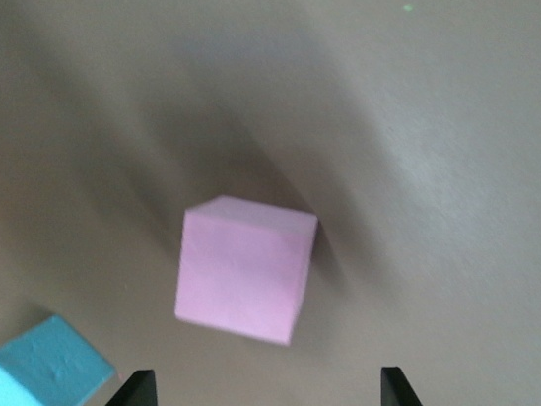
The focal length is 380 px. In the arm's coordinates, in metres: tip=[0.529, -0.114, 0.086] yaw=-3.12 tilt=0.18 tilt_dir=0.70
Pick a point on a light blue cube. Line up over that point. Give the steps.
Light blue cube: pixel (34, 380)
Spot straight below the gripper: (281, 338)
Gap right in the image ~ -0.162 m
Gap up in the image ~ -0.049 m
Image right, in the arm's axes = (cos(yaw), sin(yaw)) = (cos(-3.12), sin(-3.12)) = (-1.000, -0.022)
Image up, in the arm's axes = (-sin(yaw), cos(yaw)) = (0.022, -1.000)
Move = gap right * image right + gap up * image up = -0.162 * (-1.000, -0.022) + (-0.049) * (0.022, -1.000) = (0.161, 0.053) m
Target = tip + move = (0.529, -0.114) + (0.161, 0.053) = (0.690, -0.061) m
Length of the move = sqrt(0.161**2 + 0.053**2) = 0.169 m
Lined up before the move (within 0.02 m)? 0.169 >= 0.02, so no
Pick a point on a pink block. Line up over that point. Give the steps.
Pink block: pixel (245, 249)
Spot straight below the gripper: (281, 338)
Gap right in the image ~ -0.017 m
Gap up in the image ~ 0.045 m
Image right, in the arm's axes = (cos(yaw), sin(yaw)) = (cos(-3.12), sin(-3.12)) = (-1.000, -0.022)
Image up, in the arm's axes = (-sin(yaw), cos(yaw)) = (0.022, -1.000)
Move = gap right * image right + gap up * image up = -0.017 * (-1.000, -0.022) + 0.045 * (0.022, -1.000) = (0.018, -0.045) m
Target = tip + move = (0.529, -0.114) + (0.018, -0.045) = (0.547, -0.159) m
Length of the move = sqrt(0.018**2 + (-0.045)**2) = 0.048 m
Lined up before the move (within 0.02 m)? 0.048 >= 0.02, so no
